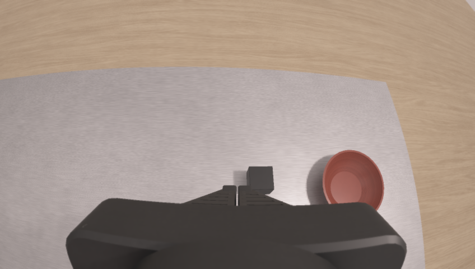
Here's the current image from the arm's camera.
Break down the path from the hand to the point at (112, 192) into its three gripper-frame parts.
Left by 0.18 m, down by 0.08 m, forward by 0.16 m
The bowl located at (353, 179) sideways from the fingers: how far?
Right by 0.18 m
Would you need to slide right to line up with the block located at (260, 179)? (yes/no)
Yes
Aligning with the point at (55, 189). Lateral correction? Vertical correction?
Left by 0.29 m, down by 0.08 m
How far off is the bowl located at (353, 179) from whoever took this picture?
0.35 m
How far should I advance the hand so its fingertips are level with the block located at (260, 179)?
0.16 m
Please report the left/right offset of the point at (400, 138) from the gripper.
Right by 0.31 m
